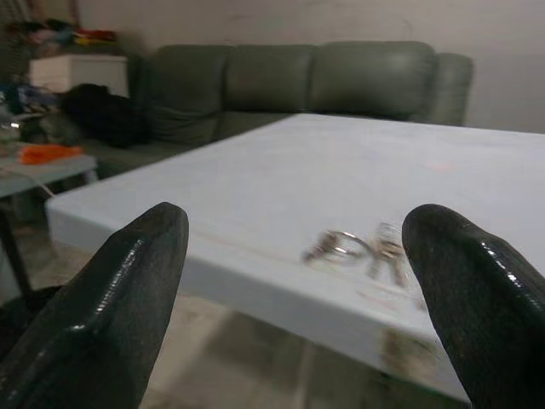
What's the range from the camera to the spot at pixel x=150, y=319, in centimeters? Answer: about 7.2 cm
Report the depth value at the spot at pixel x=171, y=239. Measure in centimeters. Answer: about 8.6 cm
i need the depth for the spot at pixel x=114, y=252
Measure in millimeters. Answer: about 68 mm
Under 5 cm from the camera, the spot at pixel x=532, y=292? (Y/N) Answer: N
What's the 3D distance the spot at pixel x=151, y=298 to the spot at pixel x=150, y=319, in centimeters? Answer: about 0.4 cm
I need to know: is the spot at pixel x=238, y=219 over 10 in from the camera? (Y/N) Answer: Y
